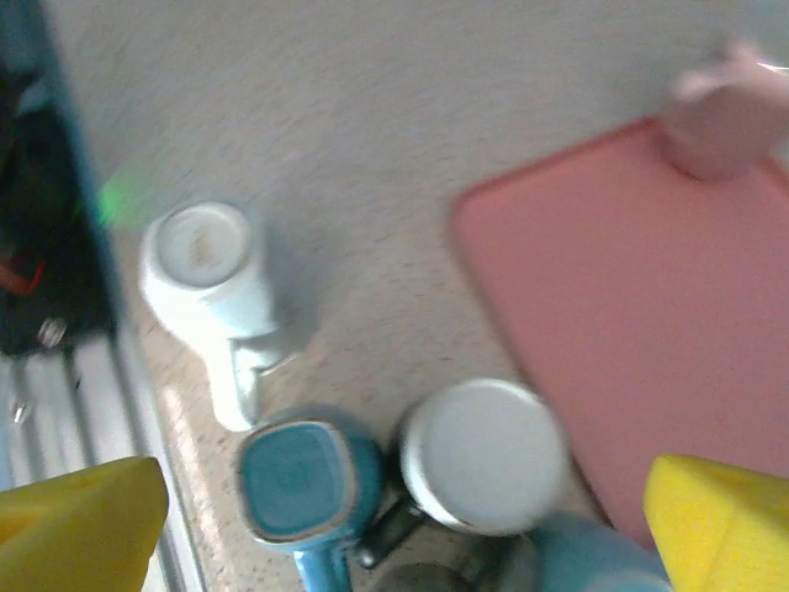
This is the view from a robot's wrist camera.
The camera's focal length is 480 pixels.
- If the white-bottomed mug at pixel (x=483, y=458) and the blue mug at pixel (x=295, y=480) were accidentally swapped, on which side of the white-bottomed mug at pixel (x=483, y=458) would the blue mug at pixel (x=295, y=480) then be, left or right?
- right
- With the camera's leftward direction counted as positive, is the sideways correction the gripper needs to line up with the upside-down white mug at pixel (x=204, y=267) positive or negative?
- positive
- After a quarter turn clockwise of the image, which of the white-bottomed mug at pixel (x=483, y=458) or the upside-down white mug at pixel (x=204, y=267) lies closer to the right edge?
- the upside-down white mug
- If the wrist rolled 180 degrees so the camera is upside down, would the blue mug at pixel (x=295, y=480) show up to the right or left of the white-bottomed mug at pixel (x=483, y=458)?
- right
